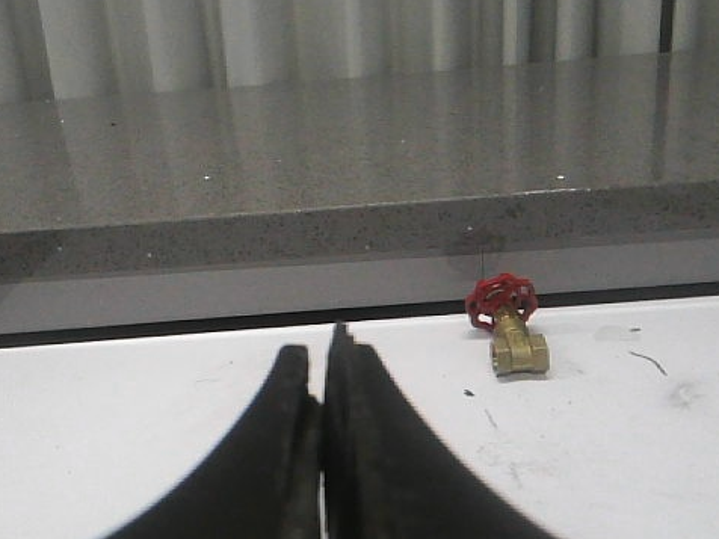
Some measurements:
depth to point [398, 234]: 564 mm.
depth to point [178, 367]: 536 mm.
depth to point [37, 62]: 1128 mm.
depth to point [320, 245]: 567 mm.
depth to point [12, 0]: 1085 mm.
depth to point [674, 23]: 1138 mm.
